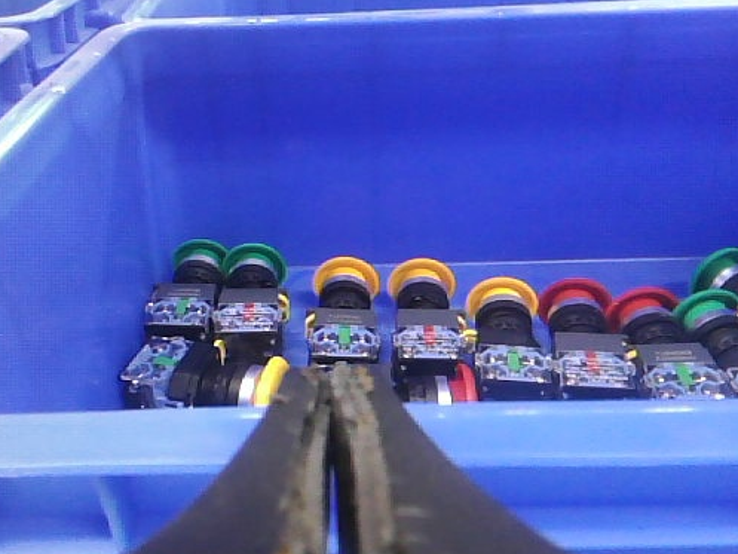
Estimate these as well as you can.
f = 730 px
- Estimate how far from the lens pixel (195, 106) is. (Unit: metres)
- 0.402 metres
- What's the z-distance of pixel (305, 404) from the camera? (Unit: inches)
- 4.0 inches
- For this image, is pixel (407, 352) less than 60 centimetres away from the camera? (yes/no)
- Yes
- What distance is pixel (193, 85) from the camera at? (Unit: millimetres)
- 396 millimetres
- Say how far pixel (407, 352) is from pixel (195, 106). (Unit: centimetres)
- 18.1 centimetres
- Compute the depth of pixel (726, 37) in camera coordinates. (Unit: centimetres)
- 39.6 centimetres
